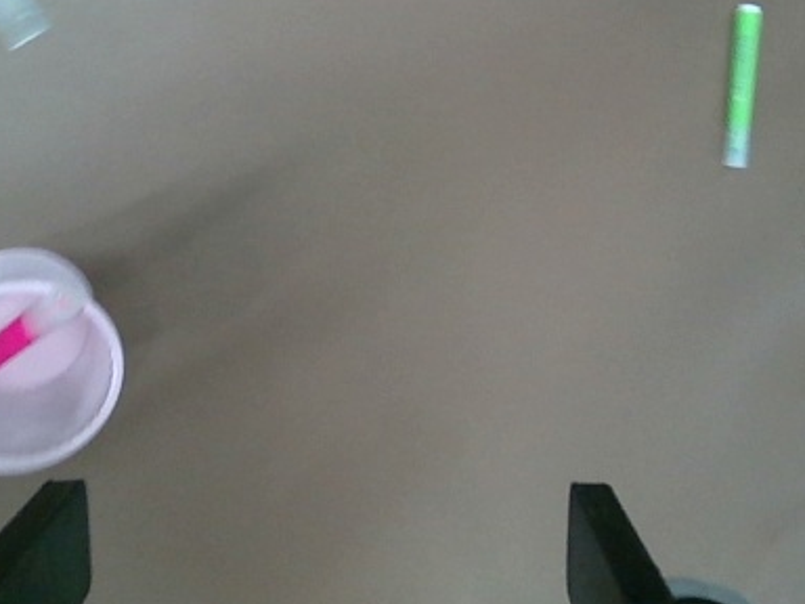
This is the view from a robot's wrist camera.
How much does the wrist need to advance for the fingertips to be even with the pink marker at [1, 349], in millimeters? Answer: 248
How far left or right should I steer the arm to line up with the pink marker at [1, 349], in millimeters? Count right as positive. Answer: -187
